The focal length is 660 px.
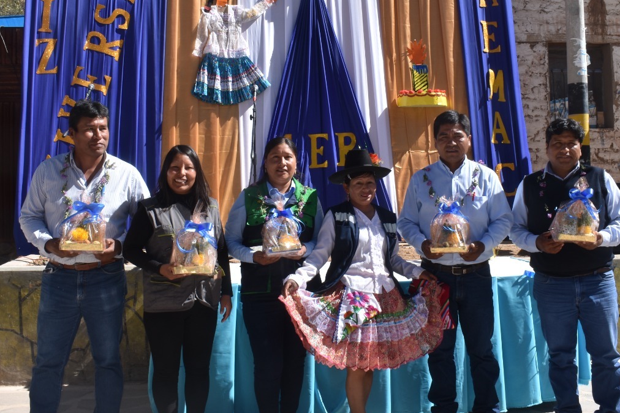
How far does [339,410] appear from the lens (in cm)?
417

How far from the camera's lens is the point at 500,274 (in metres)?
4.34

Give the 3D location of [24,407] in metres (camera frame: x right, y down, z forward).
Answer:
(-1.86, 1.30, 4.38)

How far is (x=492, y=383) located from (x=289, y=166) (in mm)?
1661

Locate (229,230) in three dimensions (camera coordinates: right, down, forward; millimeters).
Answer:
(-450, 133, 3705)

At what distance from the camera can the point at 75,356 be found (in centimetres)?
493

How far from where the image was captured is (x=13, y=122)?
779 cm

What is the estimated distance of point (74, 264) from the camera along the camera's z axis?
3.40 m

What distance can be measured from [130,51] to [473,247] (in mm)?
4718

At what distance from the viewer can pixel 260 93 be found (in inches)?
283

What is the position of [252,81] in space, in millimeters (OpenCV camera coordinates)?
(-623, -1364, 7136)

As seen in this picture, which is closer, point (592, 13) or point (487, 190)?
point (487, 190)

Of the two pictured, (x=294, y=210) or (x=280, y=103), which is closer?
(x=294, y=210)

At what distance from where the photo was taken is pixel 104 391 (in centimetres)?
357

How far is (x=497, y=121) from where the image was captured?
299 inches

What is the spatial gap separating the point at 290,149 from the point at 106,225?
105cm

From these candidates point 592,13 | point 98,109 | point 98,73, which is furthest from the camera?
point 592,13

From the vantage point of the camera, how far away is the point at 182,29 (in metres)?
7.09

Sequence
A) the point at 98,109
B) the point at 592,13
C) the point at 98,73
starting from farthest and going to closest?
the point at 592,13 → the point at 98,73 → the point at 98,109

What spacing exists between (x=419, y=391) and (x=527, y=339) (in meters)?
0.77

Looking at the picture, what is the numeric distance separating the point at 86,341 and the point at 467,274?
287cm

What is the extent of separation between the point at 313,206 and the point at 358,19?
4.22 m

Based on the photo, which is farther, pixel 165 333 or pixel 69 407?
pixel 69 407
